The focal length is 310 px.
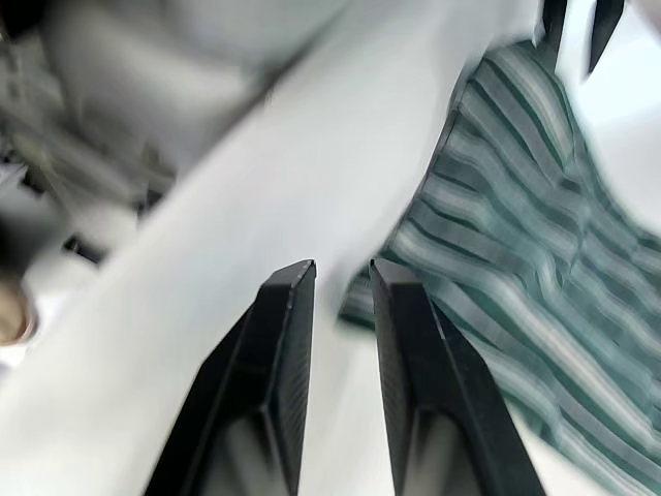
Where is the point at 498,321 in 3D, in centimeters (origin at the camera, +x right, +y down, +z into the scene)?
(7.5, 2.8, 14.4)

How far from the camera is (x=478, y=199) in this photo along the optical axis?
0.533 ft

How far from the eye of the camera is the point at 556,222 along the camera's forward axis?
19.1 cm

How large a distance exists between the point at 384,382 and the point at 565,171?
0.22m

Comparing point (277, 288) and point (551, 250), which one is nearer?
point (277, 288)

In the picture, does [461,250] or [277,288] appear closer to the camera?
[277,288]

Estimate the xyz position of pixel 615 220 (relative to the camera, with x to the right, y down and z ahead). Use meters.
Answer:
(0.211, -0.031, 0.235)

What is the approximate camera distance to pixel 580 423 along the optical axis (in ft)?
0.53

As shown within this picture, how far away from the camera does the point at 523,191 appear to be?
7.20 inches

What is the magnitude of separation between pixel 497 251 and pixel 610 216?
151 millimetres

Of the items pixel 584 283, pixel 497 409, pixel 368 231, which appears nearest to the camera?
pixel 497 409

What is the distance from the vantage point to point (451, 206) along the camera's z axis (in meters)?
0.16

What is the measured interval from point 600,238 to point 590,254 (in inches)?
0.94

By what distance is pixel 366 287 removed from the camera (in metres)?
0.13

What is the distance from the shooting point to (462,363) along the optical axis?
0.198ft

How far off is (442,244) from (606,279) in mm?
147

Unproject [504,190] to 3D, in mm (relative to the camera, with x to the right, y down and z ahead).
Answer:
(94, -40, 175)

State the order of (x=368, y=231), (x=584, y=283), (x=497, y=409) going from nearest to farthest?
(x=497, y=409) < (x=368, y=231) < (x=584, y=283)

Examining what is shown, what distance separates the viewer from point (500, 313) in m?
0.15

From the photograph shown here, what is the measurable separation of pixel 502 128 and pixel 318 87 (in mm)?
113

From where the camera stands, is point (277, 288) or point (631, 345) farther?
point (631, 345)

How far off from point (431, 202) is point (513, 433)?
118 mm

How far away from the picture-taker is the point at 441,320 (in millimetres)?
66
